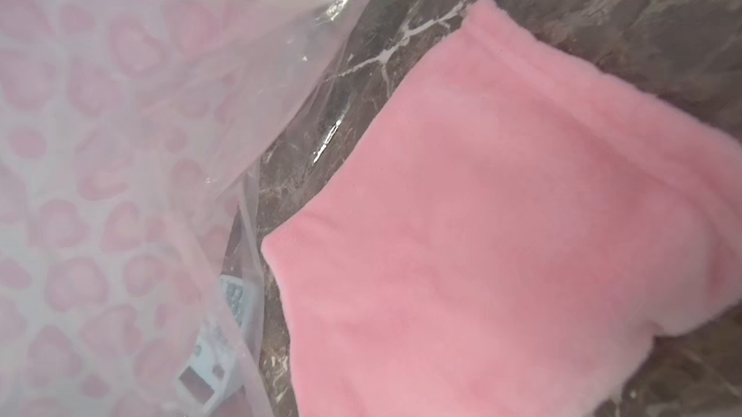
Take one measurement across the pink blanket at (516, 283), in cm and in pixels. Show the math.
Actual size ≈ 19.8 cm
Edge pixels: (389, 102), (600, 401)
Apparent size = √((600 - 389)² + (401 - 102)²) = 366 px
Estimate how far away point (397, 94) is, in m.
0.267
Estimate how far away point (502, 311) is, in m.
0.185
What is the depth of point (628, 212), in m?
0.161
